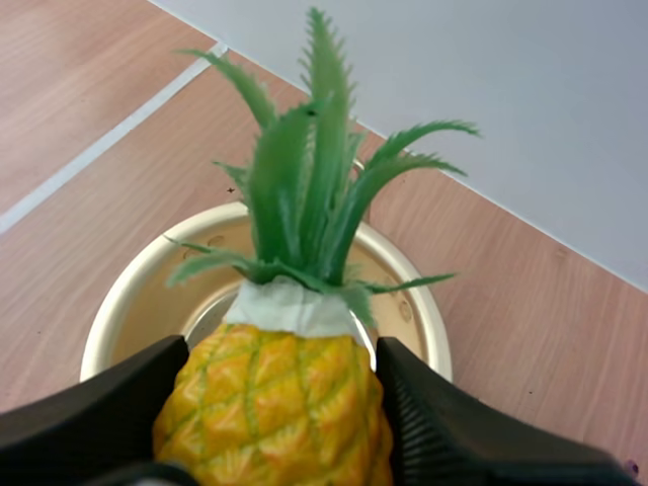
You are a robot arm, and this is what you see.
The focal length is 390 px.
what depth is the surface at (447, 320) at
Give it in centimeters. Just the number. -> 26.6
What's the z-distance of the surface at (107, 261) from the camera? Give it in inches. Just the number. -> 10.4
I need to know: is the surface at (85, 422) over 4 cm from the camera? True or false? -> True.
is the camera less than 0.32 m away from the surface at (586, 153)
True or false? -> True.
